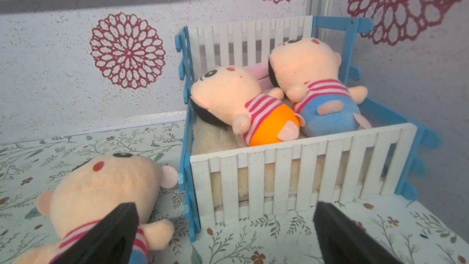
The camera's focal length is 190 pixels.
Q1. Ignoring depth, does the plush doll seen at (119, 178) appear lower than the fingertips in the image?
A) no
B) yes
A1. A

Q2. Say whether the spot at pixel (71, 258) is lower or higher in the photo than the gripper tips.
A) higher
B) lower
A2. B

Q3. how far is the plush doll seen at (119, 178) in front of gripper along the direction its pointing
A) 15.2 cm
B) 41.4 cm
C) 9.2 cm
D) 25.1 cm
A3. C

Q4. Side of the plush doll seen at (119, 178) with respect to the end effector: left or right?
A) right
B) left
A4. B

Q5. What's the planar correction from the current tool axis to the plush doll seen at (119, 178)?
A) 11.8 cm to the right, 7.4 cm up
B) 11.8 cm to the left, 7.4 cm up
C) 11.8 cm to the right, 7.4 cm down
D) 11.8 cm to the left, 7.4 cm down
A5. D

